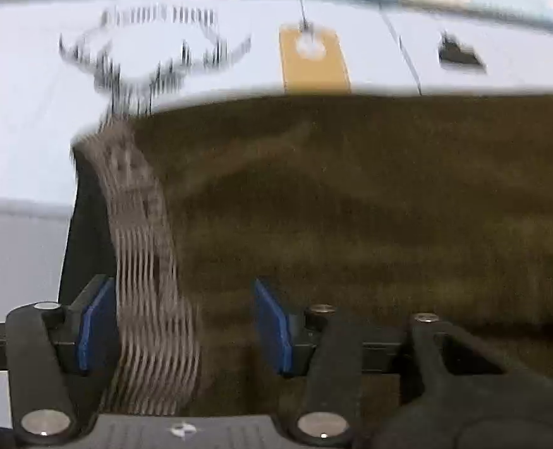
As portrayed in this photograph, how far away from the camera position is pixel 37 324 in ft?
0.285

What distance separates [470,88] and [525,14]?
248mm

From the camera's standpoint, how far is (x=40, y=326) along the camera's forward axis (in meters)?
0.086

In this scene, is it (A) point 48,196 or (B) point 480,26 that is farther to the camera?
(B) point 480,26

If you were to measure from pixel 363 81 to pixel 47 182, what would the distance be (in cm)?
28.4

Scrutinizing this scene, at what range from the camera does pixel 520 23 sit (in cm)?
54.1

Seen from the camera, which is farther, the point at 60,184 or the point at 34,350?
the point at 60,184

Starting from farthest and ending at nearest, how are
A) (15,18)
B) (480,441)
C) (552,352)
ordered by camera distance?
(15,18)
(552,352)
(480,441)

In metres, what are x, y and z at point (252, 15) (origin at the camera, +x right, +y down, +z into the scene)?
(-0.020, -0.220, 0.464)

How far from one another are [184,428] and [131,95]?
35.2cm

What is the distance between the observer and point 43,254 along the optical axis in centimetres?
26.9

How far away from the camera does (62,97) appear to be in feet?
1.178

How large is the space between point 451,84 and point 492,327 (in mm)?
272

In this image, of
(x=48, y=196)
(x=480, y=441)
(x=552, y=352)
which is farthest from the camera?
(x=48, y=196)

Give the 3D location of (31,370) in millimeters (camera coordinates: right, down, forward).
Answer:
(-41, 27, 71)

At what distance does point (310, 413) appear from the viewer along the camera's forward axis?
0.068m

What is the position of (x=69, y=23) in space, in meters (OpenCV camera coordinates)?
(-0.217, -0.215, 0.434)

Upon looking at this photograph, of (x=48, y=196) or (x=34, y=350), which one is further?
(x=48, y=196)

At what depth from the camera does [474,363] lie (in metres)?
0.087

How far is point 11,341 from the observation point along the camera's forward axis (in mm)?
79

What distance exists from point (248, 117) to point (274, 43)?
149 mm

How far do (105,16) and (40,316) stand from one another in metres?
0.446

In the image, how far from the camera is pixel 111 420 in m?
0.062
